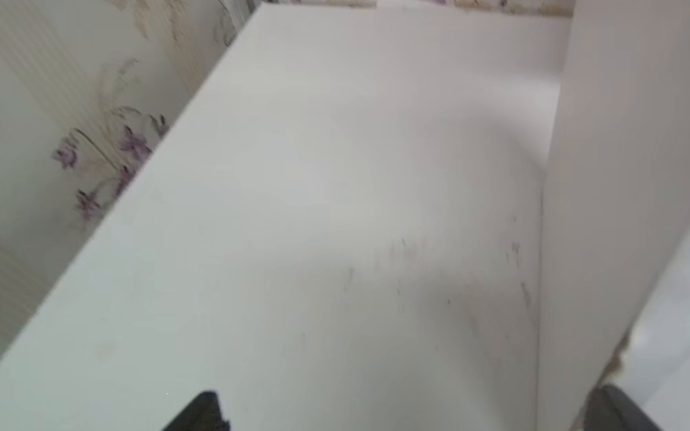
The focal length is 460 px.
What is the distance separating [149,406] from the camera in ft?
0.81

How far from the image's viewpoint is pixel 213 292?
10.87 inches

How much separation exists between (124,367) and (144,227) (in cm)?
8.4

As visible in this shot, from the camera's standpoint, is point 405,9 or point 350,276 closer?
point 350,276

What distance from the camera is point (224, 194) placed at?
316 mm

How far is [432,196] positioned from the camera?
28.0 cm

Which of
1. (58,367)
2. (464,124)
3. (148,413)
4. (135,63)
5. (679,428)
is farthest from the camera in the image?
(135,63)

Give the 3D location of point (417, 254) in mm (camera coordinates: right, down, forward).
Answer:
(42, 19, 260)

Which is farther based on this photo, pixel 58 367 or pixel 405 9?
pixel 405 9

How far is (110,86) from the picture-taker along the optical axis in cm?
36.8

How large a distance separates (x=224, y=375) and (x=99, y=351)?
0.07m

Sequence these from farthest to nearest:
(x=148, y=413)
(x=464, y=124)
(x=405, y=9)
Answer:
(x=405, y=9)
(x=464, y=124)
(x=148, y=413)

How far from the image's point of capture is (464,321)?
0.23 m

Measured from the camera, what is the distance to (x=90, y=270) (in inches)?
11.93

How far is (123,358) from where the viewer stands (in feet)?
0.87

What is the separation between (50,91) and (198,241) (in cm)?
14.4

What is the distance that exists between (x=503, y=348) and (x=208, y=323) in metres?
0.15

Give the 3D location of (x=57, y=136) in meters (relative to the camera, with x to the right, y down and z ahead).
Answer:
(-0.191, -0.053, 0.338)

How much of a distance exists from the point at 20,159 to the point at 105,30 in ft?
0.34

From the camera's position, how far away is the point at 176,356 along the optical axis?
259 mm

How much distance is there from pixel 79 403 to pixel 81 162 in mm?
169

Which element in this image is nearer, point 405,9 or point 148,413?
point 148,413

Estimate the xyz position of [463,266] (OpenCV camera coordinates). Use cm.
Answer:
(6.5, 2.5, 24.9)
